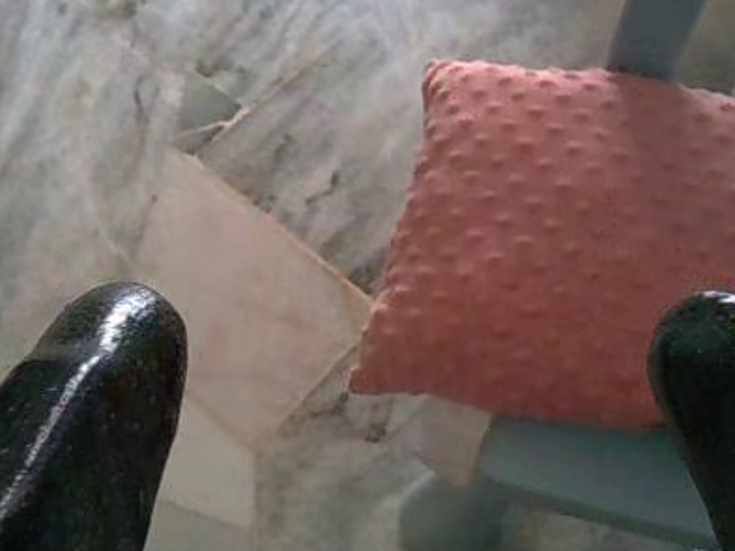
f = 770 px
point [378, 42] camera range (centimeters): 102.3
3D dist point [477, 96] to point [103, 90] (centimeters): 63.7
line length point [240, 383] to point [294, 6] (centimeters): 54.8
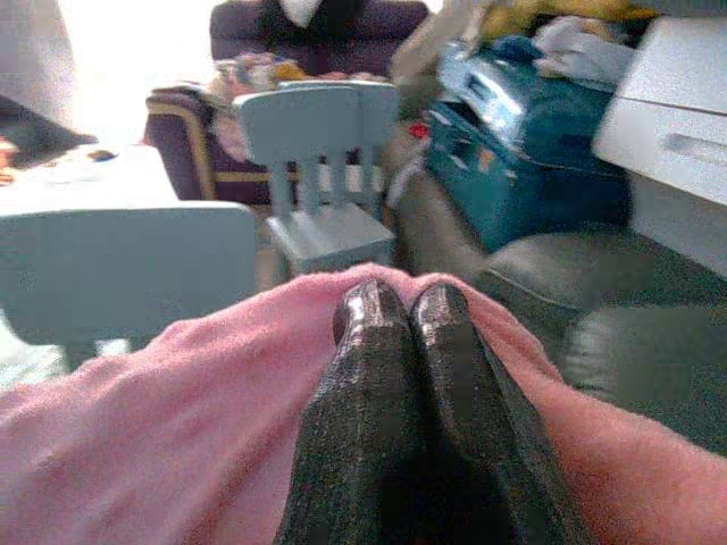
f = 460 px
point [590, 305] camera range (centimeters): 56.8
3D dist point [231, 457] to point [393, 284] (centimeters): 5.1
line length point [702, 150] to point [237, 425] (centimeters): 63.9
